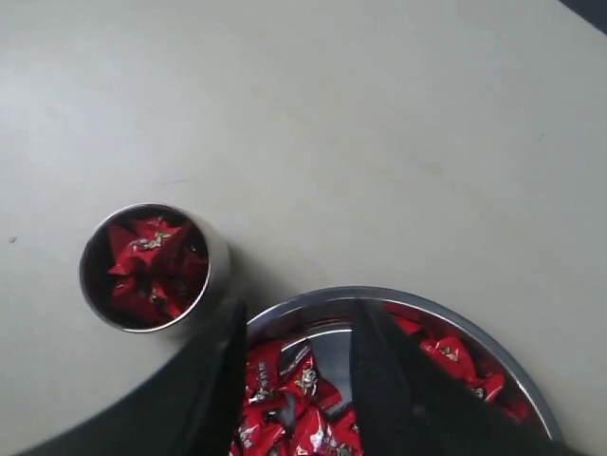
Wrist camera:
The separation between the fingertips and the steel bowl near (315,317) measures 6.9 in.
The forward offset of the small steel cup near (98,284) from the gripper's fingertips along the approach axis is 4.4 in.
From the hand's current position, the small steel cup near (98,284) is to the left.
